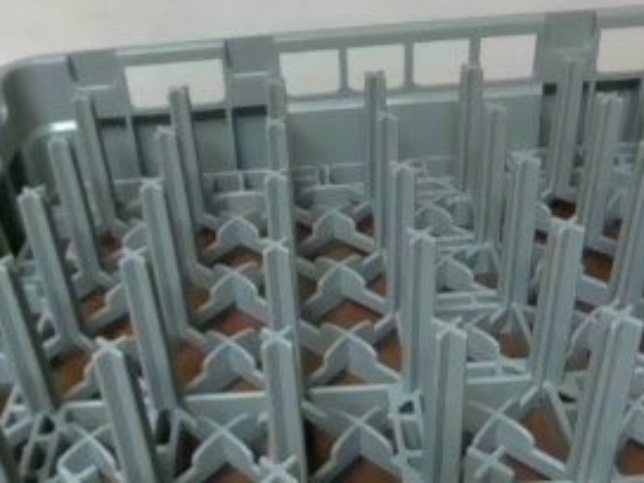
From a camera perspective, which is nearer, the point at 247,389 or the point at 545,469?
the point at 545,469

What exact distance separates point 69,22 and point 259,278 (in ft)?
0.968

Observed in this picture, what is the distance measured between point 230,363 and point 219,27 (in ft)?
1.058

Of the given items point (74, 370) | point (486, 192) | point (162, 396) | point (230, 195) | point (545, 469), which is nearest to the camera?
point (545, 469)

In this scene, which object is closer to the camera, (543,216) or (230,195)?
(543,216)

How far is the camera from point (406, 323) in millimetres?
307

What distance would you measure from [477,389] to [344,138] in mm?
207

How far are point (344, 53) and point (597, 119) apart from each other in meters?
0.149

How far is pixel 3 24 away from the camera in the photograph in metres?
0.562

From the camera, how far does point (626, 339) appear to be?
9.43 inches

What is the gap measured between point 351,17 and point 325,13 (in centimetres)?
2.0

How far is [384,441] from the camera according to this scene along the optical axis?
0.294 metres

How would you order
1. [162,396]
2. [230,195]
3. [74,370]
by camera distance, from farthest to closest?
[230,195] > [74,370] > [162,396]

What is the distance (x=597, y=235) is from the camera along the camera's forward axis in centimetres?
41.2

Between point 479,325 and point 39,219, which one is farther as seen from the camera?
point 479,325

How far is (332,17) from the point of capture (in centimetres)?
57.9

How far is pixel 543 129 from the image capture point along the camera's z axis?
0.479 m

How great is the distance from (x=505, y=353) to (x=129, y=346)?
169 mm

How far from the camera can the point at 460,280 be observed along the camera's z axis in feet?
1.256

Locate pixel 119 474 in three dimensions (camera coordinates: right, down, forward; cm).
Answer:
(-7.7, 8.8, 28.5)

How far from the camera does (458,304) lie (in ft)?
1.209

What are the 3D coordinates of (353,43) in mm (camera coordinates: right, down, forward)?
(18, -116, 456)

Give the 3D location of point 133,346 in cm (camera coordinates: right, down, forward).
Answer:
(-8.6, 4.8, 34.4)
